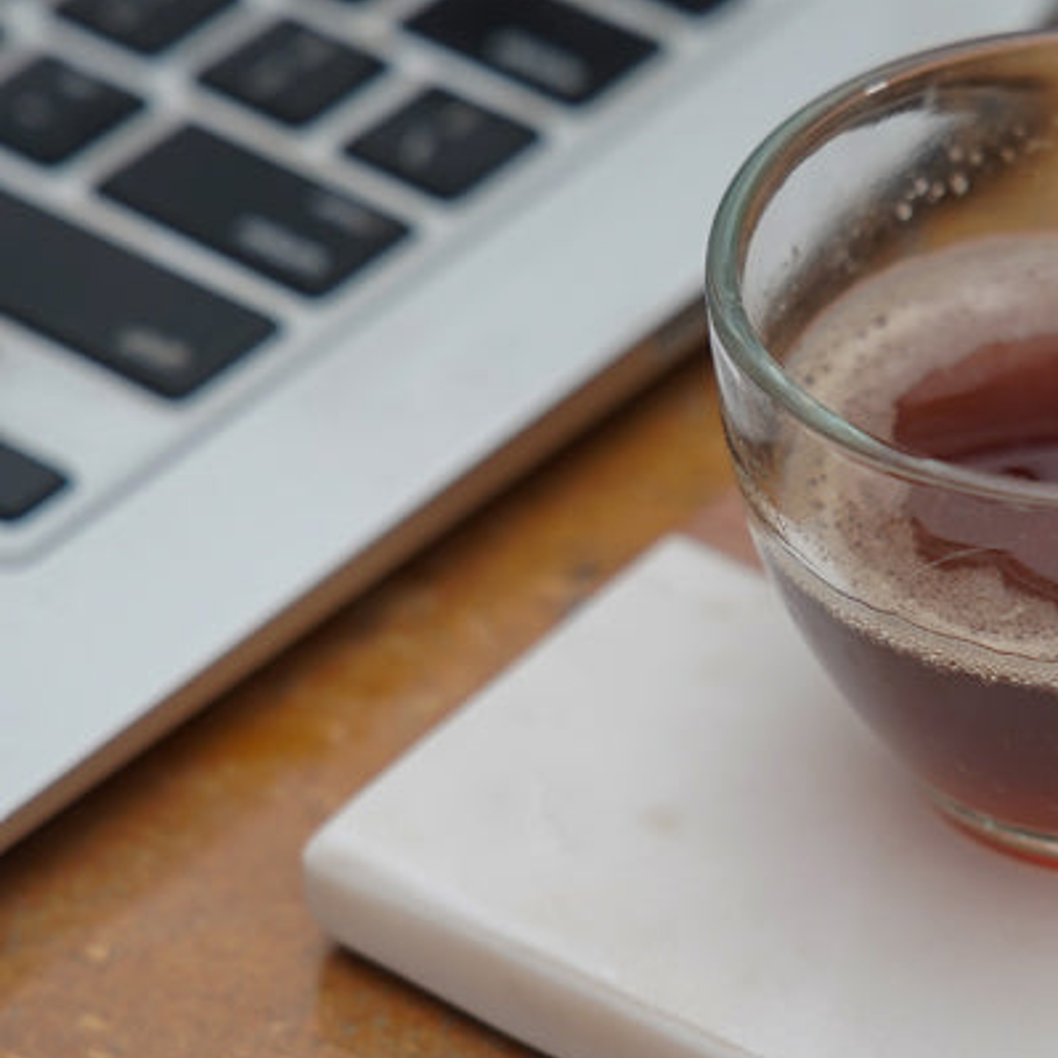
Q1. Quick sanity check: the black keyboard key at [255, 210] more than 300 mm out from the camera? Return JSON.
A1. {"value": true}

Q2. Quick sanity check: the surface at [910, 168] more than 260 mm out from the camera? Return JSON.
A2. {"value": true}

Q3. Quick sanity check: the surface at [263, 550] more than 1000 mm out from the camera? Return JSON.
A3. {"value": false}

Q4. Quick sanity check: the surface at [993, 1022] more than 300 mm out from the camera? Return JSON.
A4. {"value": true}

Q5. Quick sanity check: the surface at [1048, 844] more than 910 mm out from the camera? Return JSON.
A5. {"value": false}

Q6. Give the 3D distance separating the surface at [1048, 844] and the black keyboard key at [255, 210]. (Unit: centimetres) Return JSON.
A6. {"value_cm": 12.8}

